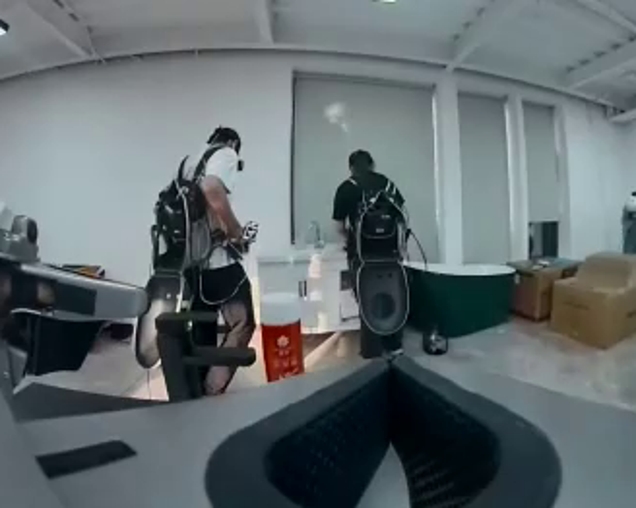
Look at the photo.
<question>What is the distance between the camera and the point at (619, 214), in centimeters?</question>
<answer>around 273.4 centimeters</answer>
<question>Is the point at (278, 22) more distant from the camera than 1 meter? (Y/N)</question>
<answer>Y</answer>
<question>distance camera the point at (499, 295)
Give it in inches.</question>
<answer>around 92.2 inches</answer>
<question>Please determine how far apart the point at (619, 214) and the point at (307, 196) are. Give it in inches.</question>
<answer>around 169.3 inches</answer>
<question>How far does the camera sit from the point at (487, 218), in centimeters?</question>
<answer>around 286.8 centimeters</answer>
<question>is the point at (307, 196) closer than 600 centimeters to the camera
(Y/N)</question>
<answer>Y</answer>
